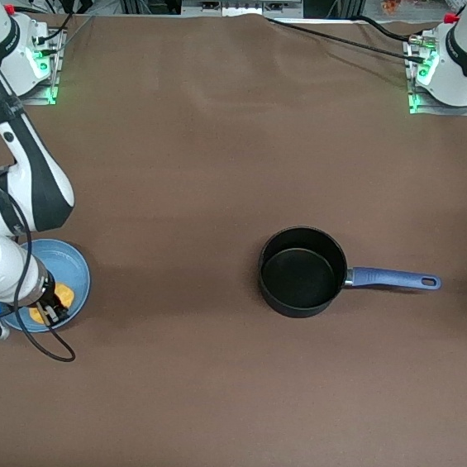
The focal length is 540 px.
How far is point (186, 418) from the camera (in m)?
1.026
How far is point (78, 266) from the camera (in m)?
1.113
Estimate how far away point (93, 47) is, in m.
1.305
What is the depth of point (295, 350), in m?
1.070
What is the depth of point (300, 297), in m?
1.104
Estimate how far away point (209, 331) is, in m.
1.080
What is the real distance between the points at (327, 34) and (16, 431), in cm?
113.5
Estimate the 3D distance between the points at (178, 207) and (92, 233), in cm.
19.4
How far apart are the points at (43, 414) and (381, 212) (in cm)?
80.8
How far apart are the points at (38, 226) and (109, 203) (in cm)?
41.3
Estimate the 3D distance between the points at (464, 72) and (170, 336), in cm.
84.6
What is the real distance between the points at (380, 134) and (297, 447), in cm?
71.9
